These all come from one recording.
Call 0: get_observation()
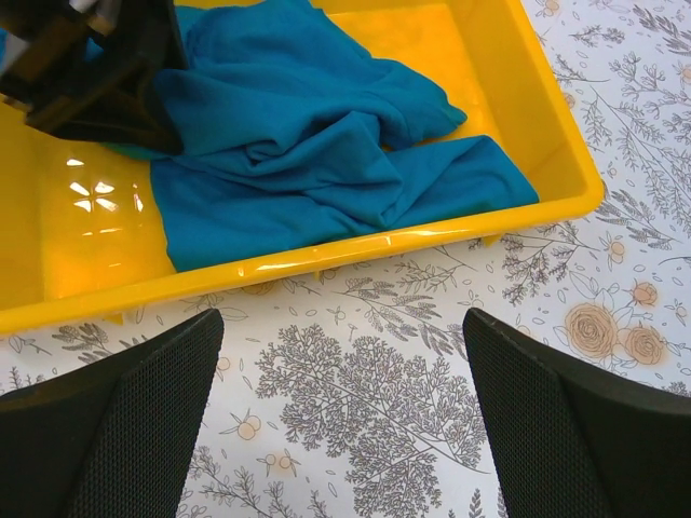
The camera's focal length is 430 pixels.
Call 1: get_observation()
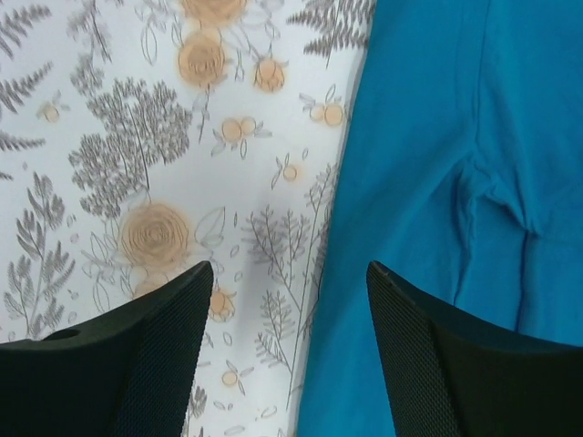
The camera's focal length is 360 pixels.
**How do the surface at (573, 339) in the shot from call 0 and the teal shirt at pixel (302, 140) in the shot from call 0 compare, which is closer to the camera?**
The teal shirt at pixel (302, 140) in the shot from call 0.

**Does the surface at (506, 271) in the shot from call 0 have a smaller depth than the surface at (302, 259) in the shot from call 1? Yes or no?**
No.

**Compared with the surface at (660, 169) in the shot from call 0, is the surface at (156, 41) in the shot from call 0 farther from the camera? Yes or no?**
No.

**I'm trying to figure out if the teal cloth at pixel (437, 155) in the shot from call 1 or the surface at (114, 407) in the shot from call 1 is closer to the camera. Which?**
The surface at (114, 407) in the shot from call 1.

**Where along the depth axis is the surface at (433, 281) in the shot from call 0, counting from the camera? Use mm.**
300 millimetres.

